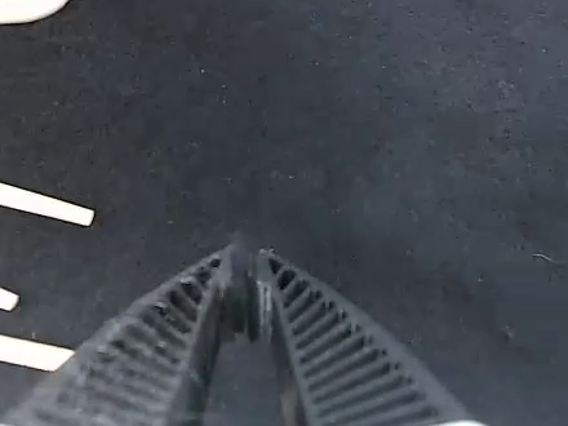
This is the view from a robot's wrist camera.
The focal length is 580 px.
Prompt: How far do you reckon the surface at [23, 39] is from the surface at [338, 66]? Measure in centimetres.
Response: 9.9 centimetres

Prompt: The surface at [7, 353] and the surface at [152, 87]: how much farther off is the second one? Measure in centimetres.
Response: 2.4 centimetres

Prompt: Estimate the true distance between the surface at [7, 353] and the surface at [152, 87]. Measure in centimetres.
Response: 8.4 centimetres

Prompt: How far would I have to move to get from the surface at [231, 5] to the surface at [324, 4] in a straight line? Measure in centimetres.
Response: 3.1 centimetres

